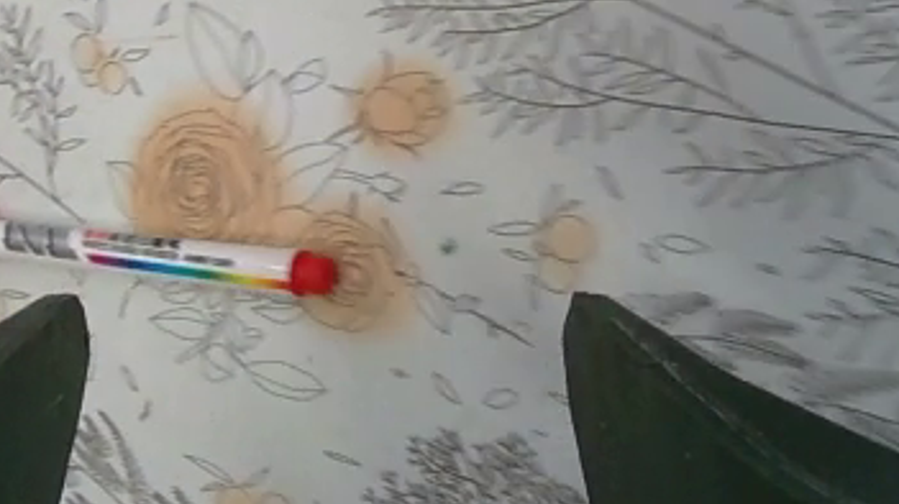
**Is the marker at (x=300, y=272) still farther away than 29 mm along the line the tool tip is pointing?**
yes

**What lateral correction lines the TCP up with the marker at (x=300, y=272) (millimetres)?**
6 mm to the left

